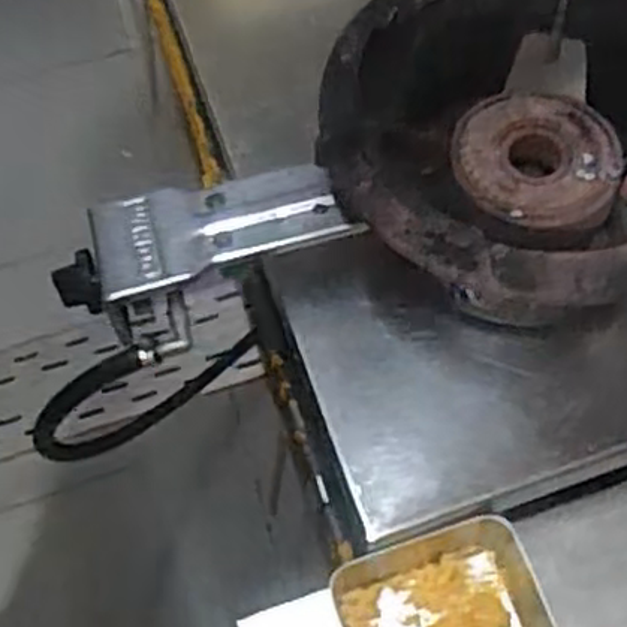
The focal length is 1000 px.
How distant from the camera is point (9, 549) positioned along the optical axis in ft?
4.789

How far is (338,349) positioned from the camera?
772 millimetres

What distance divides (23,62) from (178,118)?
0.348m

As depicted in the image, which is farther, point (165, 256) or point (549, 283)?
point (165, 256)

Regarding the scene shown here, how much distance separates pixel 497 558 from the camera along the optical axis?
75.1 cm

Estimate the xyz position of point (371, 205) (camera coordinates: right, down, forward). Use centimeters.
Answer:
(3.9, -7.2, 65.3)

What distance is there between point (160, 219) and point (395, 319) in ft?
0.643

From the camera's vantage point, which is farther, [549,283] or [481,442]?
[481,442]

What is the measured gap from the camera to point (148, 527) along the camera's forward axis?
1.438 m

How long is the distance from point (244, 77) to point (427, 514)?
1.769ft

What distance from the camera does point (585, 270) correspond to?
2.042 feet

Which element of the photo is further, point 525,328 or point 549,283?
point 525,328

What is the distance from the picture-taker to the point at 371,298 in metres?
0.780

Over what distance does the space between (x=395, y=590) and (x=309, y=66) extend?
1.794 feet

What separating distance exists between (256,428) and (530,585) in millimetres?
745

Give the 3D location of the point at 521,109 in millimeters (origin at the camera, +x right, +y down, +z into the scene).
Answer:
(162, -158, 760)

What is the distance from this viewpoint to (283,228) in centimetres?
72.2

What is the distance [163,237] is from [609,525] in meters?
0.399

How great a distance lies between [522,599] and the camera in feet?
2.427

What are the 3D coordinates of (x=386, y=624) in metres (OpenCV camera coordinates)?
(0.052, 0.218, 0.742)

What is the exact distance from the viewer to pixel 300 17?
1.016 meters
